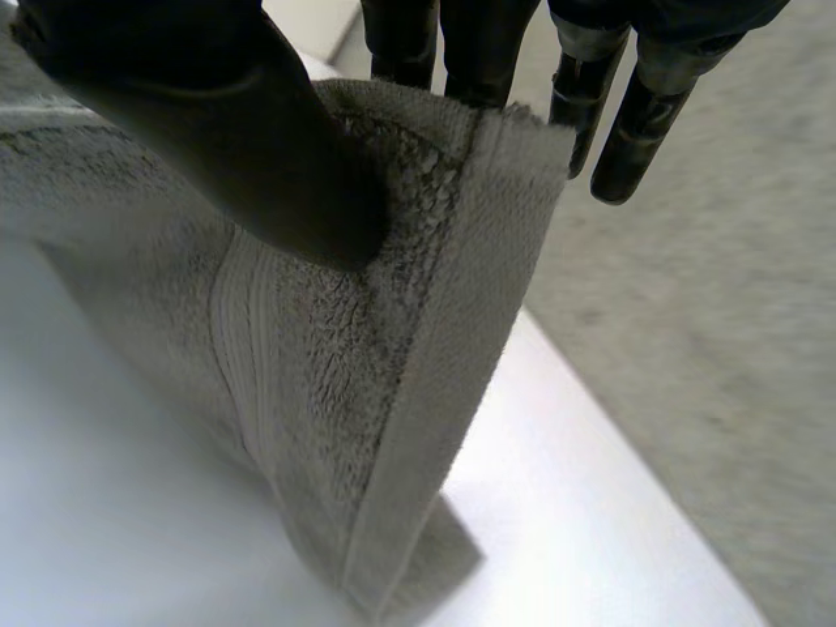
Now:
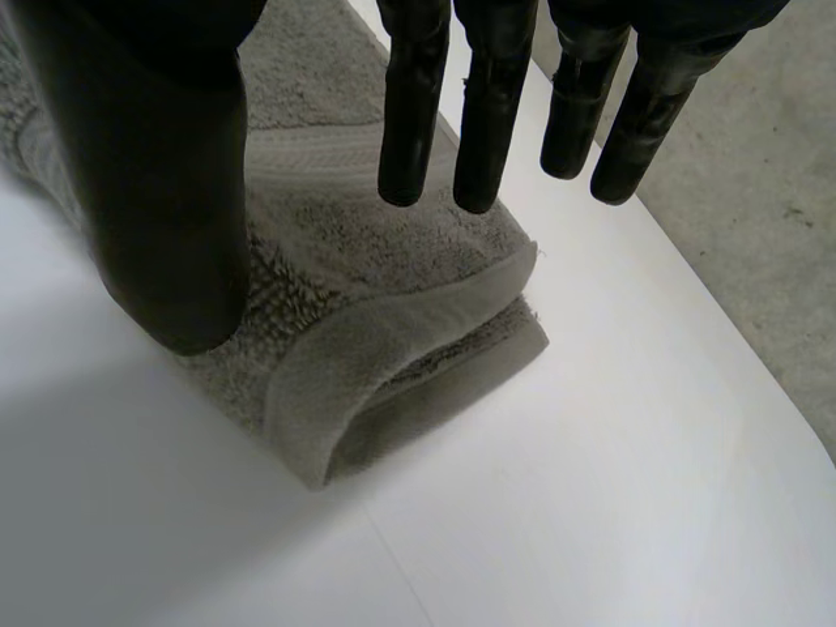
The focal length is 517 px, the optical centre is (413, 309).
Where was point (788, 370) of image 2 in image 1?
[732, 557]
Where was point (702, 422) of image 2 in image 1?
[640, 609]
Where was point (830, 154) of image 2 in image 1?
[732, 378]
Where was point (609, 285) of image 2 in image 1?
[559, 485]
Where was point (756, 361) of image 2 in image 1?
[704, 548]
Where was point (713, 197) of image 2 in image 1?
[652, 404]
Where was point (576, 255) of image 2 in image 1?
[532, 460]
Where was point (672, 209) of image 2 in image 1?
[622, 411]
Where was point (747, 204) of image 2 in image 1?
[679, 412]
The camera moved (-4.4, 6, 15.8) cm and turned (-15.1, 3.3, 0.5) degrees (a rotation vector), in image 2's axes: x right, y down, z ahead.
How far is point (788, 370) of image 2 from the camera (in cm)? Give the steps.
Same point in image 1: (732, 557)
Lens distortion: small
Corrected for the turn = (732, 557) rotated by (15.1, -3.3, -0.5) degrees = (670, 398)
Disparity in x = 670 - 788 = -118 px
Pixels from centre = 670 - 413 = 257 px
Depth = (focal length × move right - pixels from centre × move ahead) / disparity = (517 × (-4.4) - 257 × 15.8) / (-118) = (-2274.8 - 4060.6) / (-118) = -6335.4 / (-118) = 53.7 cm
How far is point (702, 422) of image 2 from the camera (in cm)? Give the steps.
Same point in image 1: (640, 609)
Lens distortion: small
Corrected for the turn = (640, 609) rotated by (15.1, -3.3, -0.5) degrees = (586, 442)
Disparity in x = 586 - 702 = -116 px
Pixels from centre = 586 - 413 = 173 px
Depth = (focal length × move right - pixels from centre × move ahead) / disparity = (517 × (-4.4) - 173 × 15.8) / (-116) = (-2274.8 - 2733.4) / (-116) = -5008.2 / (-116) = 43.2 cm
